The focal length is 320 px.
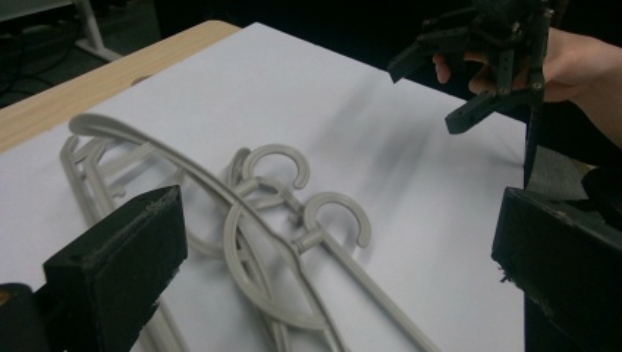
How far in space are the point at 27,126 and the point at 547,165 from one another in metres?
1.90

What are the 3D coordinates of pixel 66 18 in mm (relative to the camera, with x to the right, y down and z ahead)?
(-1460, -944, 1887)

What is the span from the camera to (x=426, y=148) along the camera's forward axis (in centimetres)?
42.2

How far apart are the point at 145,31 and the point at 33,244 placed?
83.10 inches

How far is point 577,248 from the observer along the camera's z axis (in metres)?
0.06

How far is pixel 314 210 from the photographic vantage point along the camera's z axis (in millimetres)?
288

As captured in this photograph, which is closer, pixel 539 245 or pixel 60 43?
pixel 539 245

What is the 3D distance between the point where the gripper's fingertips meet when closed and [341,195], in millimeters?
198

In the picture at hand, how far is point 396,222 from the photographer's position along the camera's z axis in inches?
13.05

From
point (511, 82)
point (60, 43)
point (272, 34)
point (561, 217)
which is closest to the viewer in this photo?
point (561, 217)

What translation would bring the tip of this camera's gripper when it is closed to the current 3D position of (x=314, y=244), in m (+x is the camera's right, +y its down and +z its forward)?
(-0.007, 0.049, 0.153)

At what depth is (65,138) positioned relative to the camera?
341 millimetres

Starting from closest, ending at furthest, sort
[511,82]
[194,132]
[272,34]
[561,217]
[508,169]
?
1. [561,217]
2. [511,82]
3. [194,132]
4. [508,169]
5. [272,34]

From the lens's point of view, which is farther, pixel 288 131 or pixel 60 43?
pixel 60 43

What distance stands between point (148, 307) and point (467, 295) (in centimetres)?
29.0

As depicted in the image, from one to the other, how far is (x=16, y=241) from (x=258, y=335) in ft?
0.70

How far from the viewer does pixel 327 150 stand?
393mm

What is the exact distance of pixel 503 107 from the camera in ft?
0.85

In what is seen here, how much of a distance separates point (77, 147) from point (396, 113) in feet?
1.32

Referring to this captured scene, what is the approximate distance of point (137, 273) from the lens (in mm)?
66

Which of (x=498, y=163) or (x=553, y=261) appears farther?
(x=498, y=163)

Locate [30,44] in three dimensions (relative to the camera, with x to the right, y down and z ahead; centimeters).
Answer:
(-149.7, -70.1, 168.6)

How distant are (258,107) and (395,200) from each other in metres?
0.22

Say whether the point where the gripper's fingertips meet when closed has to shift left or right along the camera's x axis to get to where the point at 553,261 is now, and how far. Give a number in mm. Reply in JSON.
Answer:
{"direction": "right", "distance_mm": 44}

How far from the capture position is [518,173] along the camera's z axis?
0.42m

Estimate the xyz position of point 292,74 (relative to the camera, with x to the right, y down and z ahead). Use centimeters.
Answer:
(-2.9, -16.1, 50.1)

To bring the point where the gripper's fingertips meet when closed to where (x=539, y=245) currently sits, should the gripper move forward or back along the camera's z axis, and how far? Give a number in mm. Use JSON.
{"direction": "back", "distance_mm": 41}
